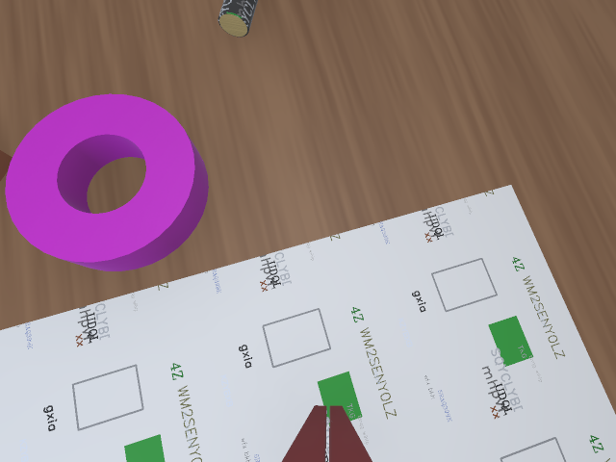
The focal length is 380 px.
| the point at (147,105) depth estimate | 6.2 inches |
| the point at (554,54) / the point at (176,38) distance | 7.3 inches |
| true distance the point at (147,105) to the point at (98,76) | 1.8 inches |
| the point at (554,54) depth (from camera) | 7.2 inches |
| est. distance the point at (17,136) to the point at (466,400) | 8.5 inches |
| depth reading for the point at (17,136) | 6.9 inches |
